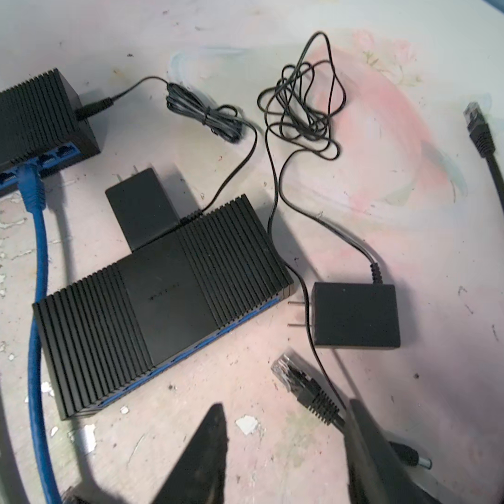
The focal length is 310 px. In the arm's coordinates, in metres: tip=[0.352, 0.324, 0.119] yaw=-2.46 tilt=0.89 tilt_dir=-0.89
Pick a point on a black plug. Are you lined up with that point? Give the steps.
Black plug: at (303, 385)
Going straight down, the gripper lands at: (279, 403)
Error right in the picture ≈ 0.014 m
Error up in the picture ≈ 0.009 m
Picture right, in the arm's axes = (cos(yaw), sin(yaw)) = (cos(-2.46), sin(-2.46)) = (-0.777, -0.630)
Picture up, in the arm's axes = (-sin(yaw), cos(yaw)) = (0.630, -0.777)
Move = error right × picture right + error up × picture up = 0.014 × (-0.777, -0.630) + 0.009 × (0.630, -0.777) = (-0.005, -0.016) m
New position = tip + move = (0.352, 0.324) + (-0.005, -0.016) = (0.347, 0.308) m
Distance to move = √((-0.005)² + (-0.016)²) = 0.017 m
Lined up (within 0.02 m)? 0.017 < 0.02, so yes
